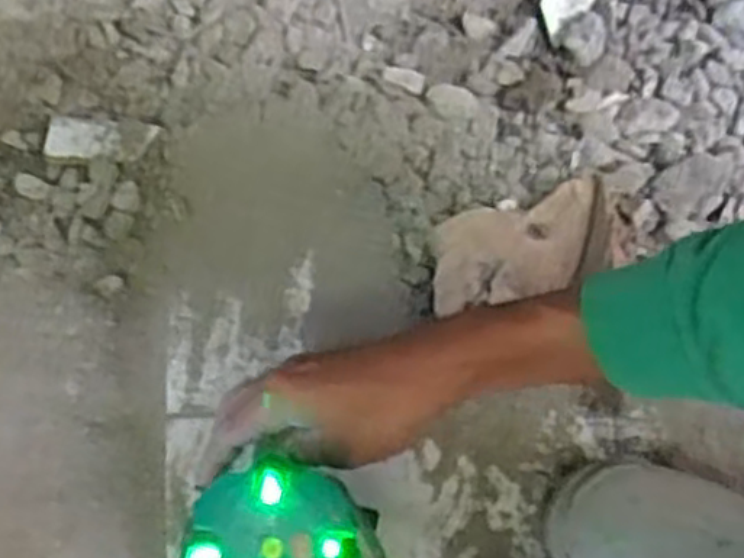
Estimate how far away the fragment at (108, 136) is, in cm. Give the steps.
Edge pixels: (44, 133), (155, 141)
True span ≈ 7.7 cm
Span in the image = √((155 - 44)² + (141 - 133)²) = 111 px
Focal length ≈ 1000 px
Depth = focal length · true span / span in the image = 1000 · 7.7 / 111 = 69.4 cm
